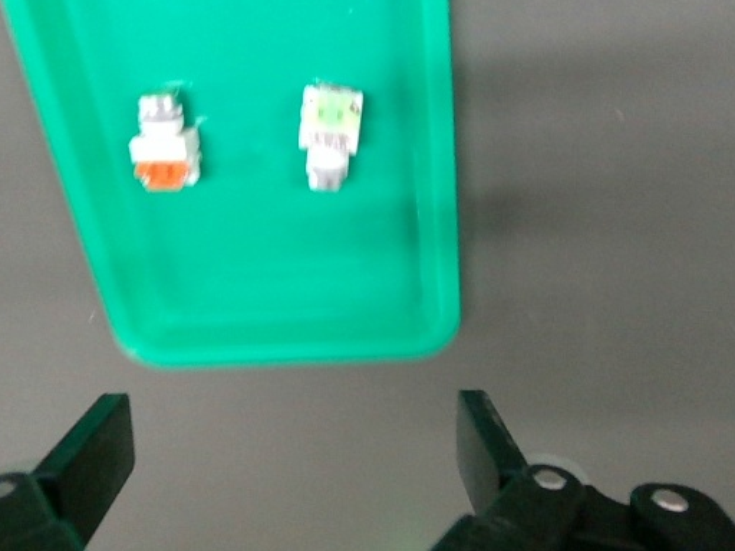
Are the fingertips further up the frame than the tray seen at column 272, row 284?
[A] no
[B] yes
A
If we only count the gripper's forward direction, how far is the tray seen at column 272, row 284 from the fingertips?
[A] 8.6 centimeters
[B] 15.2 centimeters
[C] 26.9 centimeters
C
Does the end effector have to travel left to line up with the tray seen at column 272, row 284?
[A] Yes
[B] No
A
